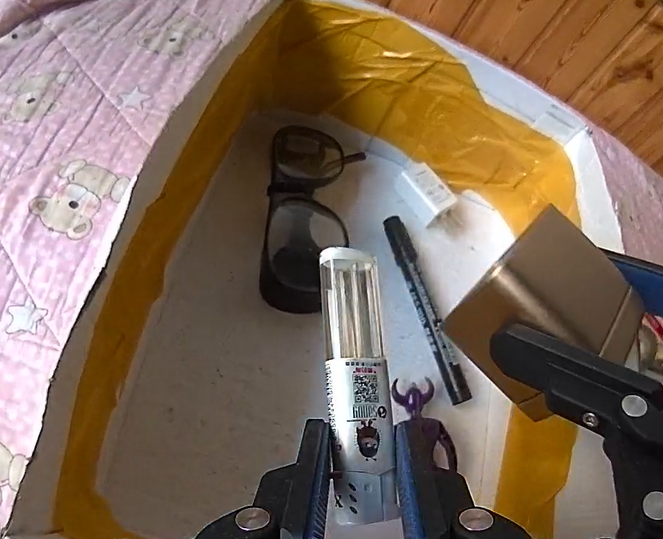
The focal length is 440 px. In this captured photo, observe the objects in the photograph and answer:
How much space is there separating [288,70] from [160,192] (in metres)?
0.159

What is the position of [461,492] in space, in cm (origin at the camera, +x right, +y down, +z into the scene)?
(2.8, 4.7, 8.3)

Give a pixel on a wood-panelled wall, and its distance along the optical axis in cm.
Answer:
(581, 8), 40.8 cm

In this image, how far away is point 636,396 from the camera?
0.087 metres

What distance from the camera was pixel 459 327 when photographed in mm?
145

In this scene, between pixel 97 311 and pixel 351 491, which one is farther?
pixel 97 311

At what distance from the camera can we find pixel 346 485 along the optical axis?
0.108 meters

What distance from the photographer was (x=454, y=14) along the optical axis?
0.478m

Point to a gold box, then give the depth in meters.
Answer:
(545,288), 0.119 meters

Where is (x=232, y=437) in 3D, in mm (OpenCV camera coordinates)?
(-53, 87, 219)

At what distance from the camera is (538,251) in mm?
125

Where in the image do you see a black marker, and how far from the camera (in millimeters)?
[426, 310], 279 millimeters

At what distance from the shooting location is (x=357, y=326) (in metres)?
0.125

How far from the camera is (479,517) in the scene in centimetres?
7.2

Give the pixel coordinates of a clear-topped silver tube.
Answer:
(354, 360)

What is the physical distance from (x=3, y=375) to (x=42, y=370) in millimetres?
26

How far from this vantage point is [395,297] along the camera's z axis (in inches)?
11.42

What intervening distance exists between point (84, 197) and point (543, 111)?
311 mm

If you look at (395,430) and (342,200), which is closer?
(395,430)

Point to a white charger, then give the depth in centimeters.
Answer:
(430,195), 31.6 centimeters

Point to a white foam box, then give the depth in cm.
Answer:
[214, 80], 19.1 cm

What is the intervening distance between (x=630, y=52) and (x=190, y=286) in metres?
0.572
